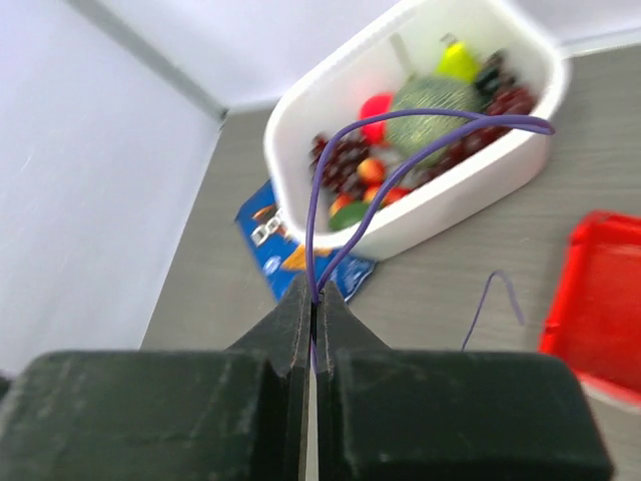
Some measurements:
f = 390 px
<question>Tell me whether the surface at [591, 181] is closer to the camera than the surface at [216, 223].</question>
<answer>Yes.</answer>
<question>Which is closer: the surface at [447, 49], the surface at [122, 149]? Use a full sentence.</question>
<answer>Looking at the surface at [447, 49] and the surface at [122, 149], what sits nearer the lens is the surface at [447, 49].</answer>
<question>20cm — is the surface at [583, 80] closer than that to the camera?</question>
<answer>No.</answer>
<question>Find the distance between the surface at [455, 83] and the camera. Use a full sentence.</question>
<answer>From the viewpoint of this photo, the surface at [455, 83] is 47.2cm away.</answer>
